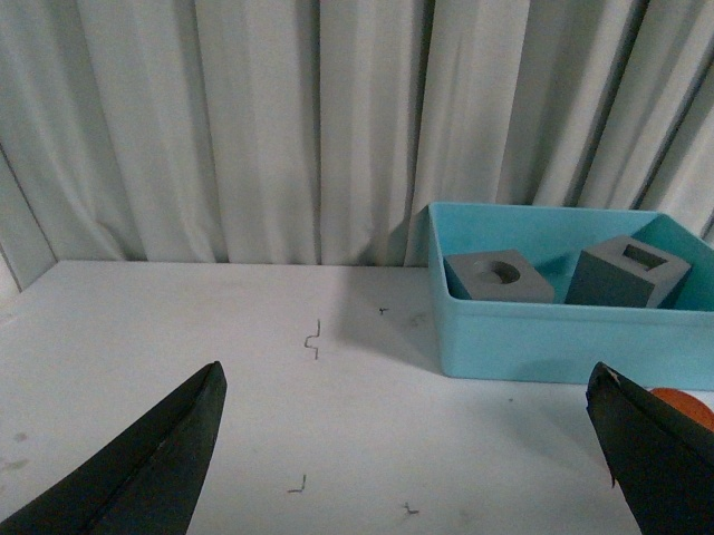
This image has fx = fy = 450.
side shift to align with the blue box seen at (509, 342) ... 135 millimetres to the right
